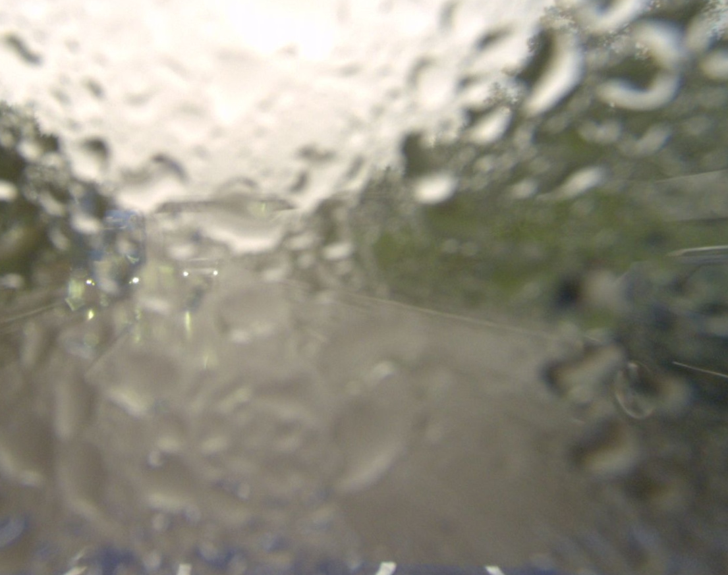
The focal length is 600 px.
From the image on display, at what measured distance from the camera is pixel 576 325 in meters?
6.46

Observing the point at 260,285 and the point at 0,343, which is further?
the point at 0,343

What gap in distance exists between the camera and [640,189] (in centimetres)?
2542

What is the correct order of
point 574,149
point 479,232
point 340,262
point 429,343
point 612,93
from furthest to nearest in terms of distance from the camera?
point 612,93 → point 574,149 → point 340,262 → point 479,232 → point 429,343

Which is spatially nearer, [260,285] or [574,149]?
[260,285]

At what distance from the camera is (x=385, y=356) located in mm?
9943

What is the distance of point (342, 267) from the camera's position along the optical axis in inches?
1126

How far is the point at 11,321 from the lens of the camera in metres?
15.4

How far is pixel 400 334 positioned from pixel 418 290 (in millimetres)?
8159

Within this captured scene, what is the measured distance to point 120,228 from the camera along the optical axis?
2371cm

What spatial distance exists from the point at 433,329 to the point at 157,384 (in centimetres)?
495

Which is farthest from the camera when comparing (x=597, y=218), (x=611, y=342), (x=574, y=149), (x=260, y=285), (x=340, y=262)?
(x=574, y=149)

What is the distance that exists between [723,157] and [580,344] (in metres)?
44.7

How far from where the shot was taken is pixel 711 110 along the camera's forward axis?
4816cm

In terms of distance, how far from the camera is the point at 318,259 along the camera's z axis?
37.8 metres

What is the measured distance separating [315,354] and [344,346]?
3.35 feet

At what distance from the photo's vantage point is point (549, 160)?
189 feet

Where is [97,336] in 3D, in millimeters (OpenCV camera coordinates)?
(-5820, 1117, 12155)

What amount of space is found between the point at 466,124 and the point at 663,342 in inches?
3164

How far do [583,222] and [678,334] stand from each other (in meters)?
11.3

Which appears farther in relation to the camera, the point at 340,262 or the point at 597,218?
the point at 340,262

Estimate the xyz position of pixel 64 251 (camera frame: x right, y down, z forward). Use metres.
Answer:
(-30.90, -3.59, 56.45)

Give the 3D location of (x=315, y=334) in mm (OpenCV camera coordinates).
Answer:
(-1091, 944, 12406)
